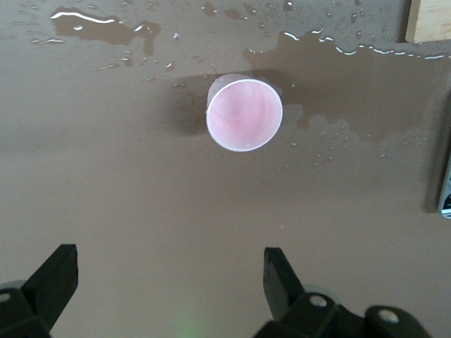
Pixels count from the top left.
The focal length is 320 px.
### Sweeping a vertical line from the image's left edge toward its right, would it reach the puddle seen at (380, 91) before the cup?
No.

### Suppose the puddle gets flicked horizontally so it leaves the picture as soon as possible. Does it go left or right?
Right.

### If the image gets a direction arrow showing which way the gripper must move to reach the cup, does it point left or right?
Right.

